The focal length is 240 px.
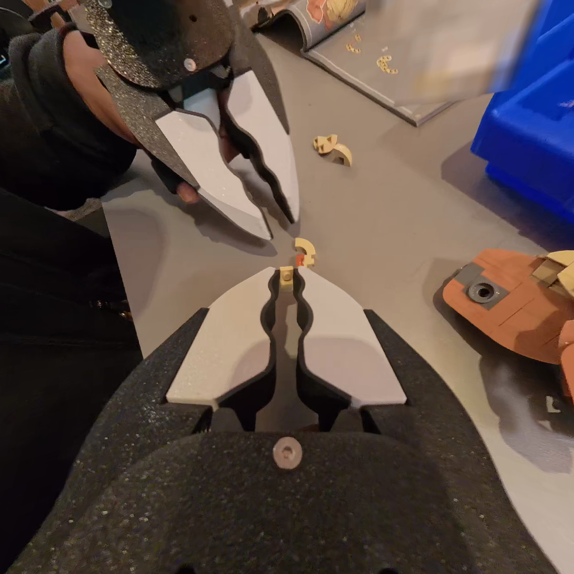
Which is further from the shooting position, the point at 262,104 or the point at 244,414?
the point at 262,104

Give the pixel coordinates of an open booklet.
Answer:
[372,46]

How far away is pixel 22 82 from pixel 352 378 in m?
0.308

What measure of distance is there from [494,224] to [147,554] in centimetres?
22.2

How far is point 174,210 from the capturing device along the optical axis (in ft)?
0.822

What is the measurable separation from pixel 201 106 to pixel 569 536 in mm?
293

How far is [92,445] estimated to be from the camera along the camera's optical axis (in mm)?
54

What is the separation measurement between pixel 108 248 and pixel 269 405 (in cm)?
23.5

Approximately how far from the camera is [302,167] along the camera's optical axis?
0.228m

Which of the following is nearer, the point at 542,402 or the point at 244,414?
the point at 244,414

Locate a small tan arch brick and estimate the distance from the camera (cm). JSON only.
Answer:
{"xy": [286, 277], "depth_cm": 14.4}

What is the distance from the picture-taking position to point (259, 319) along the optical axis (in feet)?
0.294

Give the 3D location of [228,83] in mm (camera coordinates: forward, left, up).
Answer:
(152, 37, 129)

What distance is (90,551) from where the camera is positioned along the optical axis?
3.8 centimetres

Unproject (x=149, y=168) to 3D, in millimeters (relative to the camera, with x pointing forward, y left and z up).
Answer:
(289, 165, 142)

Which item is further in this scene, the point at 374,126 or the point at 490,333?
the point at 374,126

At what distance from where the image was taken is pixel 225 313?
0.093 m

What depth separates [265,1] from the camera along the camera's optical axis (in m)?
0.319

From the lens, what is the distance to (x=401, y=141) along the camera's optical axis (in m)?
0.210
